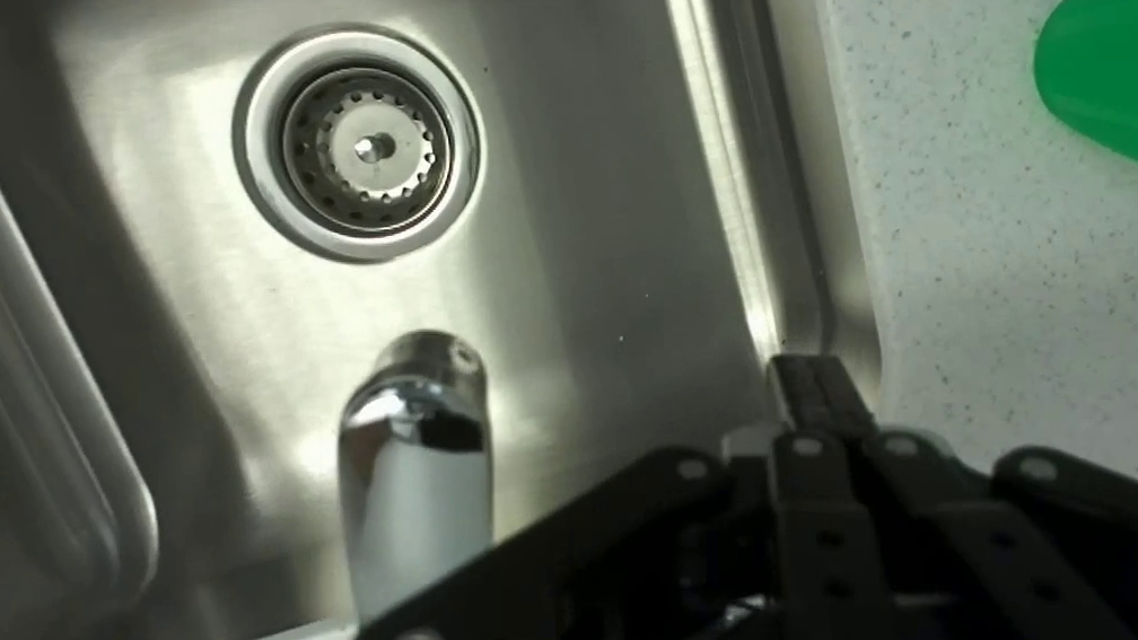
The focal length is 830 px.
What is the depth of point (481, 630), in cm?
8.9
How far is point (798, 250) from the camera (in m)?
0.411
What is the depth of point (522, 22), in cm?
40.8
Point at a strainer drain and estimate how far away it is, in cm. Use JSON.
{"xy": [357, 124], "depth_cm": 43.0}
